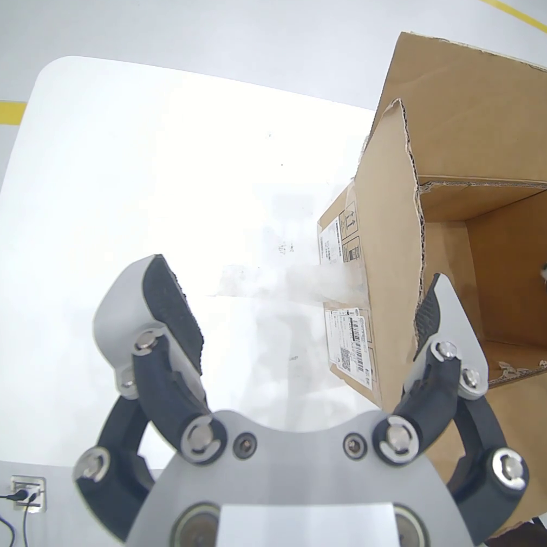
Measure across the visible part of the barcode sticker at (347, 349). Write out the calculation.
Actual size: about 7.6 cm
Edges: (343, 309), (351, 377)
Apparent size = sqrt((351 - 343)^2 + (377 - 309)^2) = 68 px
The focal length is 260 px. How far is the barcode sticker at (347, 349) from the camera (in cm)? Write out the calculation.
Depth = focal length * actual size / apparent size = 260 * 7.6 / 68 = 29.1 cm
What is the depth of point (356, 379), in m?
0.28
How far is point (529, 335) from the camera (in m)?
0.38
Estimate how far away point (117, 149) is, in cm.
36.8
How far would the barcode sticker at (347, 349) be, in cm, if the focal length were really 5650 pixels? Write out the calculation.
Depth = focal length * actual size / apparent size = 5650 * 7.6 / 68 = 631.5 cm
